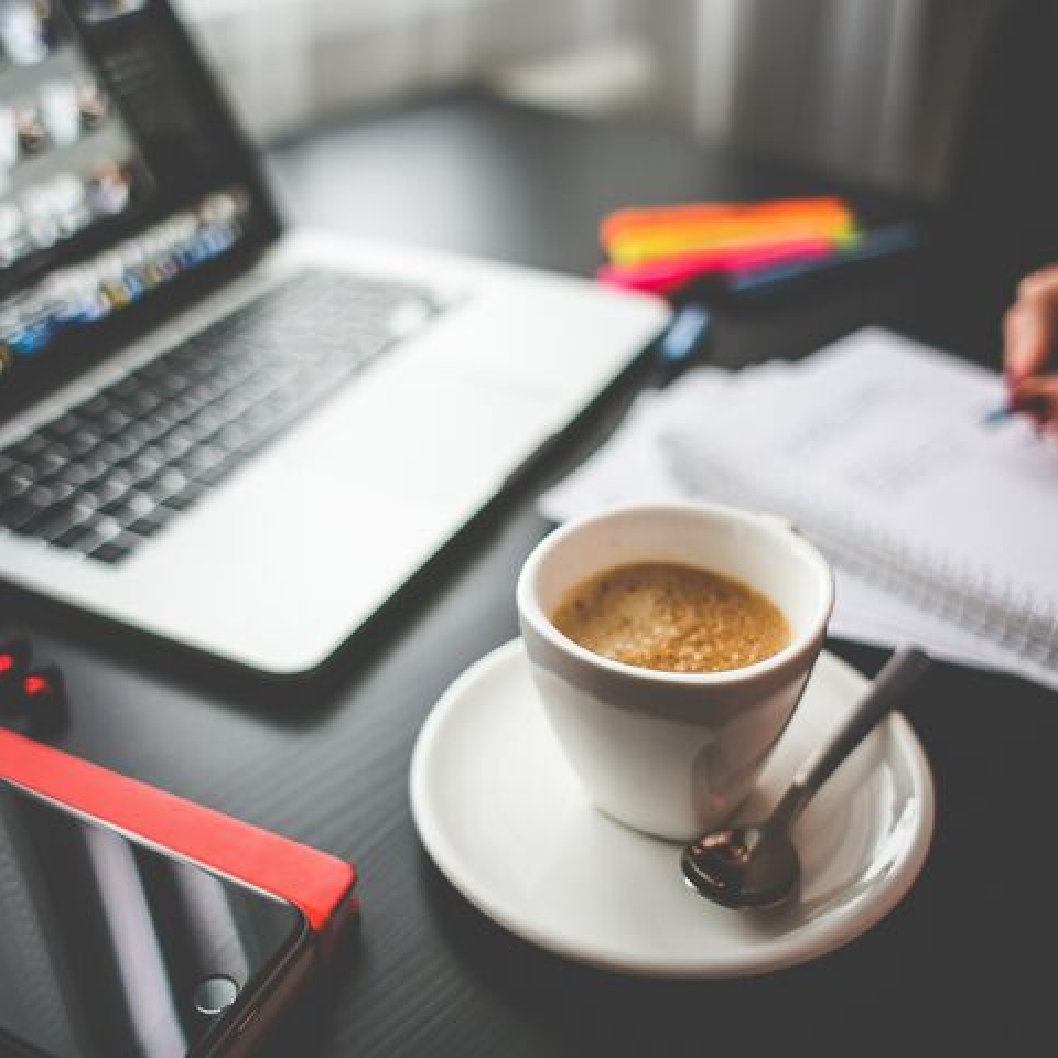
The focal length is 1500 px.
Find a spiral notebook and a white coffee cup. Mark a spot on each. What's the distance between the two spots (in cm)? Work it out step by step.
Spiral notebook: pixel (955, 508), depth ≈ 50.5 cm
White coffee cup: pixel (673, 715), depth ≈ 35.9 cm
Offset in the image plane ≈ 12.4 cm
Depth offset = 50.5 - 35.9 = 14.6 cm
Distance = sqrt(offset in the image plane^2 + depth offset^2) = sqrt(12.4^2 + 14.6^2) = 19.2 cm
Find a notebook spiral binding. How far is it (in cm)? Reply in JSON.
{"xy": [957, 594], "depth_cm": 46.0}
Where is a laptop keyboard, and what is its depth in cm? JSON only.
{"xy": [184, 417], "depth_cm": 55.1}
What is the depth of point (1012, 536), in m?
0.491
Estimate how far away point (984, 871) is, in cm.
39.0
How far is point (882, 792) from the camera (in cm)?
40.0
